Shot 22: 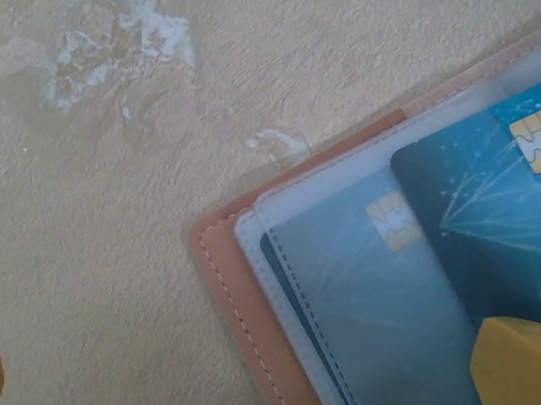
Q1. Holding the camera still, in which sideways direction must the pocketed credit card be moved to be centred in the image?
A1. Left

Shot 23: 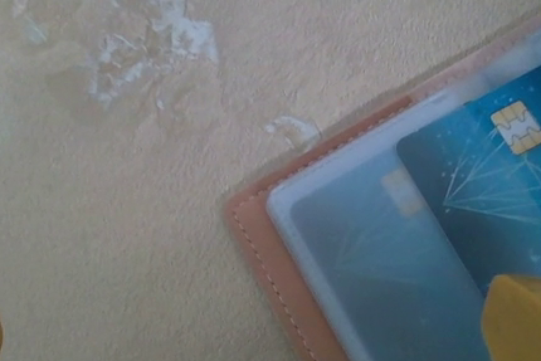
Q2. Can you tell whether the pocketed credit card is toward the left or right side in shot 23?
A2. Right

